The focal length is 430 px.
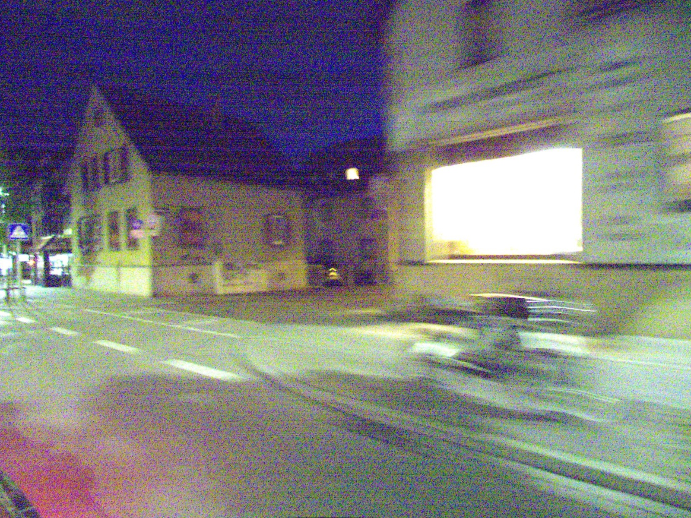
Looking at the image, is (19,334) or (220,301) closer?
(19,334)

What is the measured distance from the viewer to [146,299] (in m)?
17.1

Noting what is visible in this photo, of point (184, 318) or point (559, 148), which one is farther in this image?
point (184, 318)

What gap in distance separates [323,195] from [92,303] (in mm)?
20269

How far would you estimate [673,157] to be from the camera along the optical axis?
21.6ft

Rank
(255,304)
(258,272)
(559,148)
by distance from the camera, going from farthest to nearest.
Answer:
1. (258,272)
2. (255,304)
3. (559,148)

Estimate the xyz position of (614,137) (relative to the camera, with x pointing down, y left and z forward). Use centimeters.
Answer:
(-190, -433, 708)

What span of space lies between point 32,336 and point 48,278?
76.0 feet

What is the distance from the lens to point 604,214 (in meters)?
7.17

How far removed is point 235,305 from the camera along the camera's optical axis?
1620cm

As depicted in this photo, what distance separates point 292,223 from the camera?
2300 centimetres

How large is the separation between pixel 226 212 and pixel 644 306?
16.8 m

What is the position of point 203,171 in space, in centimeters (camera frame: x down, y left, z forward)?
(-375, 630, 1877)

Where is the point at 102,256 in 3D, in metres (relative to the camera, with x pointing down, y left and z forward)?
(-0.12, 11.60, 20.20)

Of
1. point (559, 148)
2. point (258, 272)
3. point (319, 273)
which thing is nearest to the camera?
point (559, 148)

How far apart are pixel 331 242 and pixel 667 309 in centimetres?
2758

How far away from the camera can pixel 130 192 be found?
18.2 meters

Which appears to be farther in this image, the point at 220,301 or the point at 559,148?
the point at 220,301

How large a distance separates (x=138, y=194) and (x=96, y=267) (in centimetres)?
533

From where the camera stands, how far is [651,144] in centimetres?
677

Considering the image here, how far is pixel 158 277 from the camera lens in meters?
17.3

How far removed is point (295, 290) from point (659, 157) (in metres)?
18.2

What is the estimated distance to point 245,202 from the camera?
20767 mm
